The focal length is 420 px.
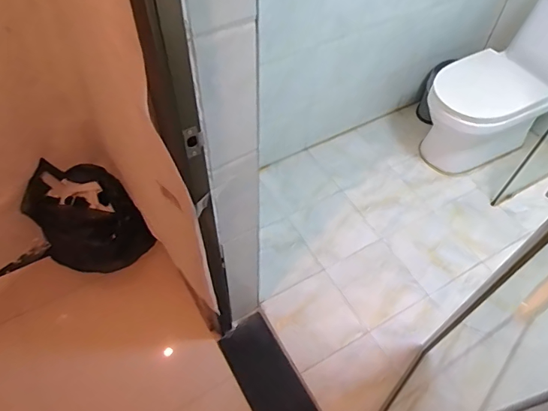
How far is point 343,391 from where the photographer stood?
1.515m

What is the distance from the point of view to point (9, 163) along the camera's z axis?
5.013 feet

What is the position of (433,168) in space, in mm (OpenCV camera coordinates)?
(799, -186, 2114)

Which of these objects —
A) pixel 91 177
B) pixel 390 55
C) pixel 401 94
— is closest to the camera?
pixel 91 177

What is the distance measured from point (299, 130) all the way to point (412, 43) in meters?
0.687

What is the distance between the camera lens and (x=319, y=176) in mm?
2131

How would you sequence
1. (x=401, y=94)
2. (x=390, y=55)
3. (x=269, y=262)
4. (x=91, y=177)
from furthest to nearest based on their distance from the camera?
(x=401, y=94) > (x=390, y=55) > (x=269, y=262) > (x=91, y=177)

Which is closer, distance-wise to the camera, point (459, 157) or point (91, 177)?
point (91, 177)

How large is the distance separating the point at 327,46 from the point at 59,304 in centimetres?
152.5

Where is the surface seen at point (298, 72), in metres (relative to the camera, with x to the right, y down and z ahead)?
(0.103, -0.563, 1.784)

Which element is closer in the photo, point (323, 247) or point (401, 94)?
point (323, 247)

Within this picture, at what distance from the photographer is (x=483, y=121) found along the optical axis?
1931 mm

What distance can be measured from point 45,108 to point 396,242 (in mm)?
1544

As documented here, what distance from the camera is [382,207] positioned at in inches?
80.47

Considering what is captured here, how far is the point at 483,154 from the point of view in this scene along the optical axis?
6.818 ft

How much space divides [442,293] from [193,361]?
3.372 ft

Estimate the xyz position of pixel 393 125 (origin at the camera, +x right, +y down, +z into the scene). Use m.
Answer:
(0.666, -0.445, 2.347)

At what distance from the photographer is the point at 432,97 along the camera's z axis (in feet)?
6.600

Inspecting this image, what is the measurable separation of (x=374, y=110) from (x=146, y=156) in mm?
1215

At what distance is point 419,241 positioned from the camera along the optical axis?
1.922 metres

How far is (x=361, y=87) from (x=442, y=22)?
48.9 centimetres

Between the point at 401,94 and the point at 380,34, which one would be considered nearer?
the point at 380,34

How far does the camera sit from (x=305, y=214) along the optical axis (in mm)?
1943
